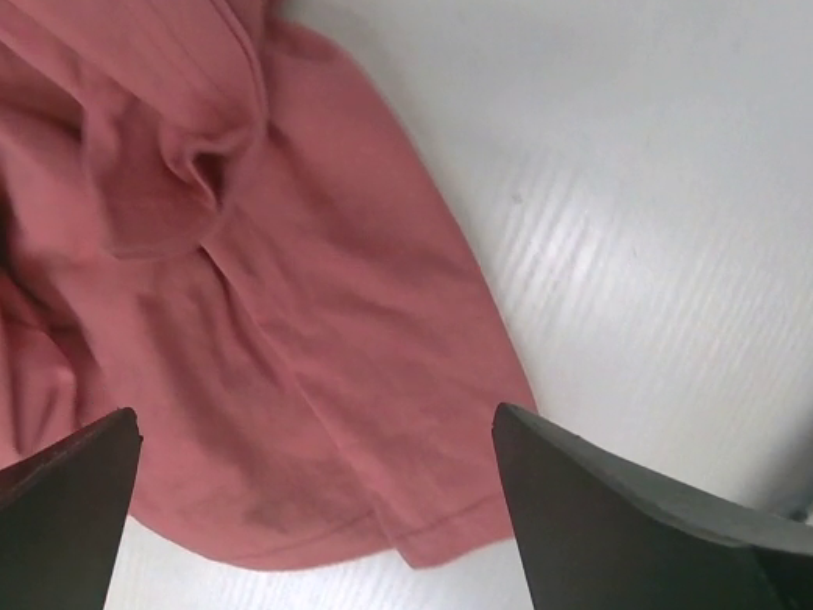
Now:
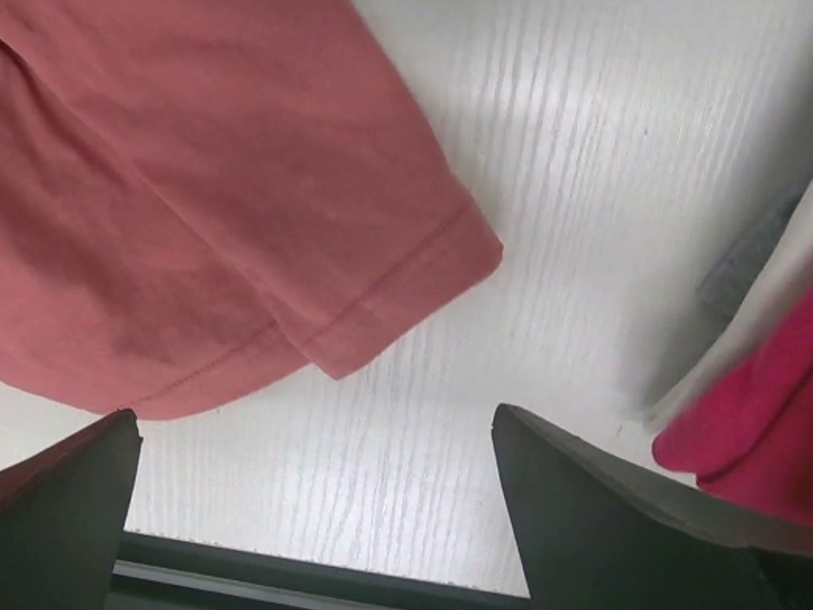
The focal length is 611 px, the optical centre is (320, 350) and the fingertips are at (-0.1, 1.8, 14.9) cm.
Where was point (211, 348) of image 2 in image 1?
[318, 525]
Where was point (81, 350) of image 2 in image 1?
[218, 513]
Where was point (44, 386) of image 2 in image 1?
[178, 535]
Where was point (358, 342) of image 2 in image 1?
[441, 546]
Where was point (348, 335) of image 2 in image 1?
[434, 540]
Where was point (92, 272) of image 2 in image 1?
[244, 454]
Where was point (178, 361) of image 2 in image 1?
[291, 532]
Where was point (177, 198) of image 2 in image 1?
[323, 409]
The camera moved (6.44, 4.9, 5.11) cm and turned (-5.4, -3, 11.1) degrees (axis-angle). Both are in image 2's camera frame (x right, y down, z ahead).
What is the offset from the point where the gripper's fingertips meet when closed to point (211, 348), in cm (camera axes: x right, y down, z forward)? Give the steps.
Same point in image 1: (318, 525)
Lens distortion: small
Without the rotation = (318, 525) rotated by (5.4, 3, -11.1) degrees = (377, 459)
Parallax in x = 377 − 211 = 166 px
Pixels from centre = 377 − 320 = 57 px
Depth = (focal length × move right − pixels from centre × move ahead) / parallax = (611 × 6.44 − 57 × 5.11) / 166 = (3934.84 − 291.27) / 166 = 3643.57 / 166 = 21.9 cm
Right of the camera = (x − centre x) × depth / focal length = (211 − 320) × 21.9 / 611 = -3.9 cm
Down from the camera = (y − centre y) × depth / focal length = (348 − 350) × 21.9 / 611 = -0.1 cm
Offset = (right, down, depth) − fingertips = (-3.9, -0.1, 21.9) − (-0.1, 1.8, 14.9) = (-3.8, -1.9, 7.0) cm
Between the fingers? no
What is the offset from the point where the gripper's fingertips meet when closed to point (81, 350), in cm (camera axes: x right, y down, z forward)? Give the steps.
Same point in image 1: (218, 513)
Lens distortion: small
Without the rotation = (218, 513) rotated by (5.4, 3, -11.1) degrees = (279, 465)
Parallax in x = 279 − 81 = 198 px
Pixels from centre = 279 − 320 = -41 px
Depth = (focal length × move right − pixels from centre × move ahead) / parallax = (611 × 6.44 − (-41) × 5.11) / 198 = (3934.84 − (-209.51)) / 198 = 4144.35 / 198 = 20.9 cm
Right of the camera = (x − centre x) × depth / focal length = (81 − 320) × 20.9 / 611 = -8.2 cm
Down from the camera = (y − centre y) × depth / focal length = (350 − 350) × 20.9 / 611 = 0.0 cm
Offset = (right, down, depth) − fingertips = (-8.2, 0.0, 20.9) − (-0.1, 1.8, 14.9) = (-8.1, -1.8, 6.0) cm
Between the fingers? no
